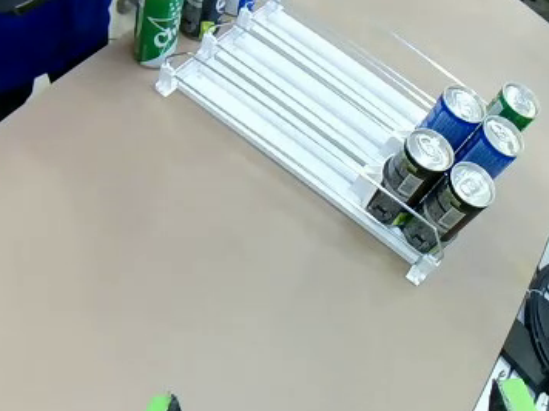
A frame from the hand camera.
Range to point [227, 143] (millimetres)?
About 624 millimetres.
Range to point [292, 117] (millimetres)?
About 664 millimetres.
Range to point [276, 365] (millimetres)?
About 514 millimetres.
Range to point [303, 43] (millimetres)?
About 734 millimetres.
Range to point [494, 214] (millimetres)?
About 683 millimetres.
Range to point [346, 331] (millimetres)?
About 550 millimetres.
